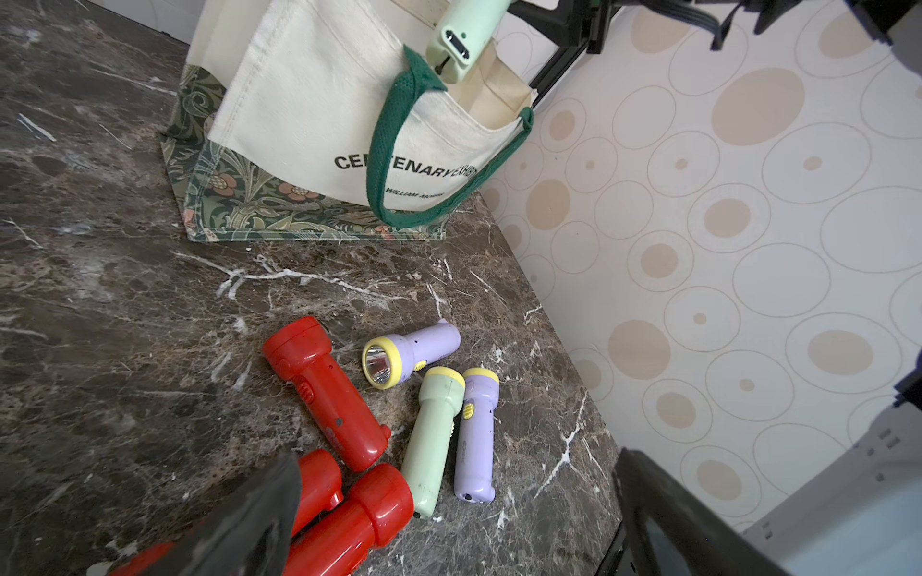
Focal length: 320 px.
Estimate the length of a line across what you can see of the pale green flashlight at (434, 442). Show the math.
Physical span ~ 3.5 cm
Edge pixels: (410, 437), (448, 446)
Span in pixels = sqrt((448 - 410)**2 + (446 - 437)**2) = 39 px
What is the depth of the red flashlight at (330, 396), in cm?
23.3
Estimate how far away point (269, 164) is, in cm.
25.6
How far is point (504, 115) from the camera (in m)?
0.398
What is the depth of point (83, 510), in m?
0.169
